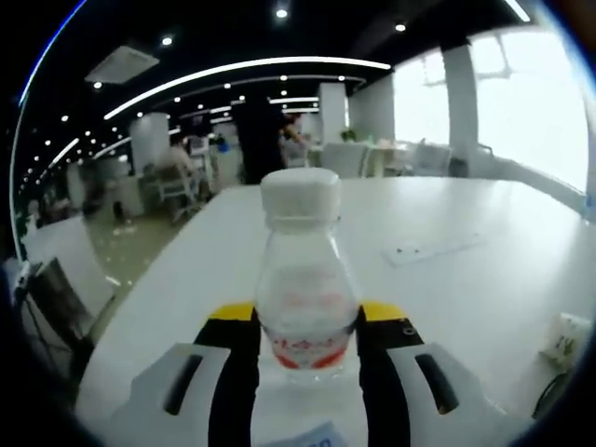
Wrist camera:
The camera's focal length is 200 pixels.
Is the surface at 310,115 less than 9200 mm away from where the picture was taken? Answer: Yep.
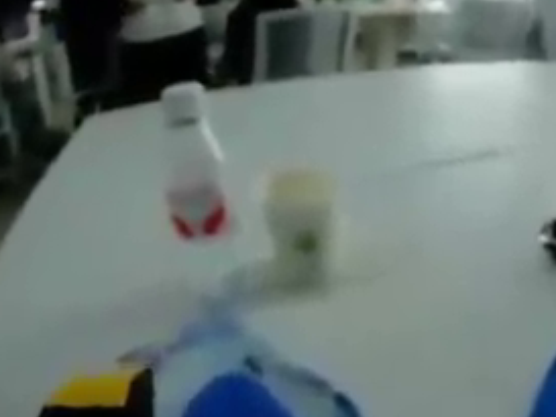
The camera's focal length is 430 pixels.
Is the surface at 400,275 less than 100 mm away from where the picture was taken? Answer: Nope.
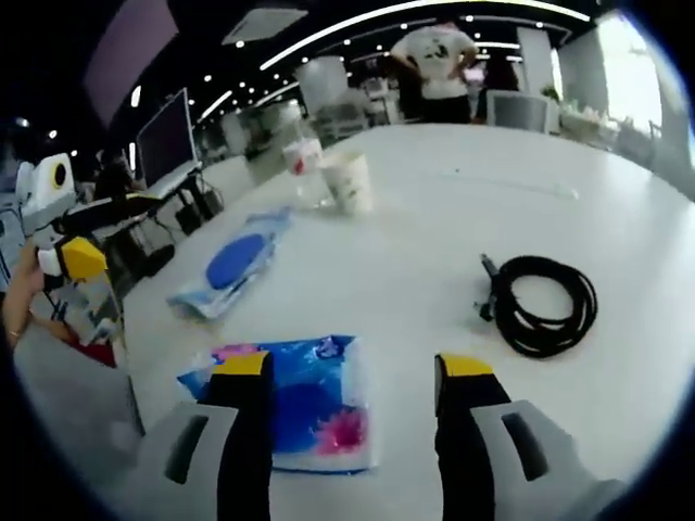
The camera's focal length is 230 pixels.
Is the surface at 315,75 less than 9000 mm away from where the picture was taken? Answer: Yep.
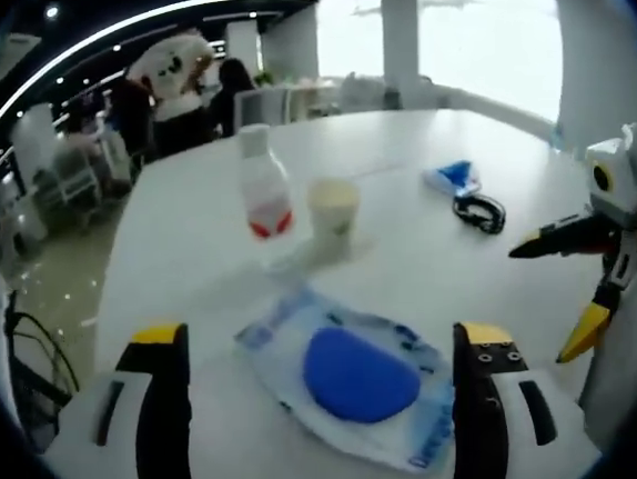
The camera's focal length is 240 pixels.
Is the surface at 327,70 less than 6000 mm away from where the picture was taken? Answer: Yep.
